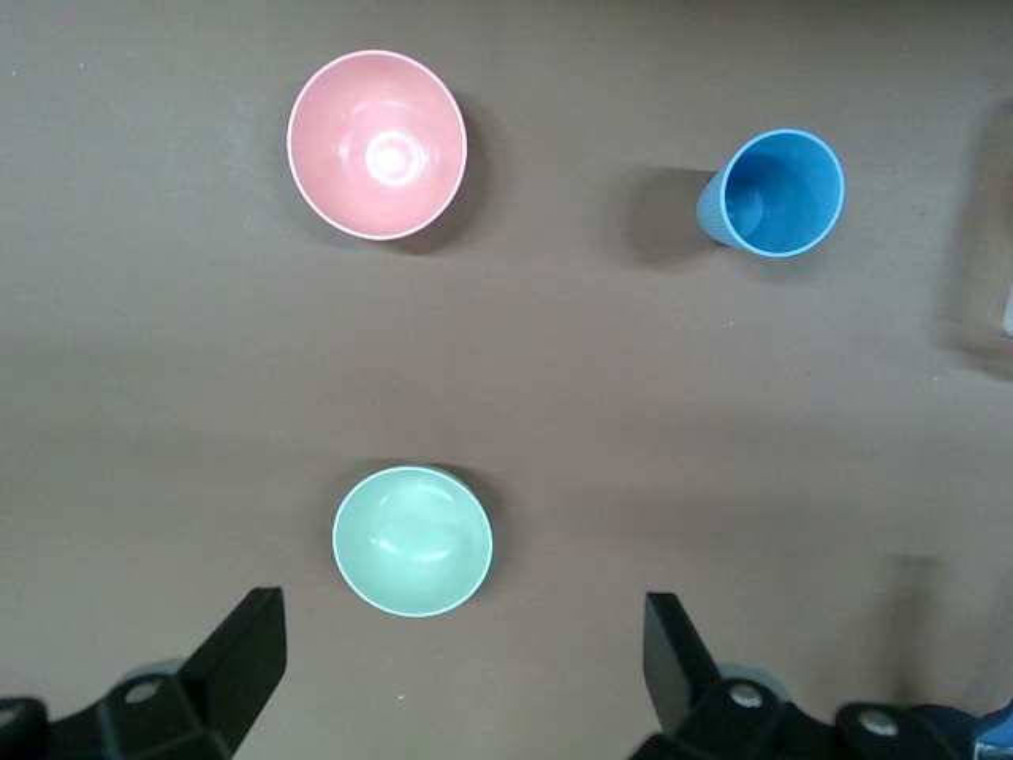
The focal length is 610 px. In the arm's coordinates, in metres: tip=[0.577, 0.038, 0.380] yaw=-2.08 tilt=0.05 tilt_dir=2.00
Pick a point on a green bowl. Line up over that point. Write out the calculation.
Green bowl: at (413, 534)
Spot straight below the gripper: (506, 382)
Gap right in the picture ≈ -0.087 m
Gap up in the picture ≈ -0.140 m
Picture right, in the arm's axes = (cos(yaw), sin(yaw)) = (cos(-2.08), sin(-2.08)) = (-0.487, -0.873)
Picture up, in the arm's axes = (-sin(yaw), cos(yaw)) = (0.873, -0.487)
Move = gap right × picture right + gap up × picture up = -0.087 × (-0.487, -0.873) + (-0.140) × (0.873, -0.487) = (-0.080, 0.144) m
Target = tip + move = (0.577, 0.038) + (-0.080, 0.144) = (0.497, 0.182) m
Distance to move = √((-0.080)² + 0.144²) = 0.165 m
Lined up before moving (within 0.02 m)? 0.165 ≥ 0.02, so no
